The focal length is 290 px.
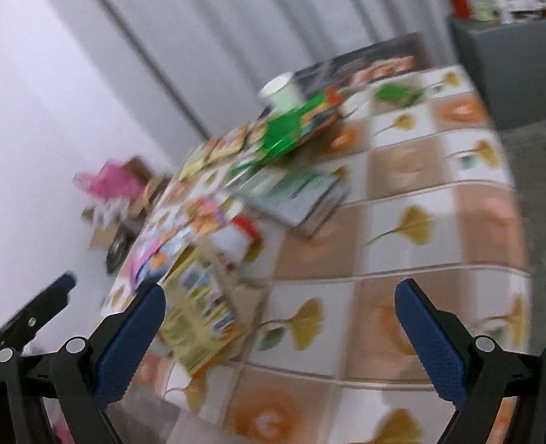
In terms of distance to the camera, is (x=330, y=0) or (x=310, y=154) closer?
(x=310, y=154)

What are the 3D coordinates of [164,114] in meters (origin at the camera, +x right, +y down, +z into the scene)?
(-0.552, -0.531, 1.295)

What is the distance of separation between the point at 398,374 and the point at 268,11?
46.75 inches

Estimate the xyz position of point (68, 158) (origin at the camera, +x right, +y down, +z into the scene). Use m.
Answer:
(-1.154, -0.333, 1.283)

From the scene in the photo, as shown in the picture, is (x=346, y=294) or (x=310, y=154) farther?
(x=310, y=154)

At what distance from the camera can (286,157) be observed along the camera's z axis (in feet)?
1.56

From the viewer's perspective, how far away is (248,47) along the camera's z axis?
104.7 cm

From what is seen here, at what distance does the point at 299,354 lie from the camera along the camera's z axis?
23.3 cm

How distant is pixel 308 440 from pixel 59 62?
61.86 inches

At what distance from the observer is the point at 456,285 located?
193 millimetres

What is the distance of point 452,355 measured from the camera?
61mm

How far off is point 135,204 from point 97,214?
22.1 cm

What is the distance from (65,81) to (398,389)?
5.196 feet

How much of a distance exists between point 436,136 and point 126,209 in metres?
1.26

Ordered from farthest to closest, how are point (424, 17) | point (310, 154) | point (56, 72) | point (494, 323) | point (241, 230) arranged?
point (56, 72) → point (424, 17) → point (310, 154) → point (241, 230) → point (494, 323)

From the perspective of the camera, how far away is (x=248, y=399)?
0.23 meters

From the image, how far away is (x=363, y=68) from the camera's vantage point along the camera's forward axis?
70.9 centimetres

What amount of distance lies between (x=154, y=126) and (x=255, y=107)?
0.50 metres

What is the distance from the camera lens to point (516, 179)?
636mm

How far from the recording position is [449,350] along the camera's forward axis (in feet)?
0.21

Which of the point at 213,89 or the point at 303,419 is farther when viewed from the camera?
the point at 213,89

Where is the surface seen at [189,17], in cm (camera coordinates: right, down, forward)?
(-36.8, -85.8, 95.1)

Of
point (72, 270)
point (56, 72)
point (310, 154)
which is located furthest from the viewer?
point (72, 270)
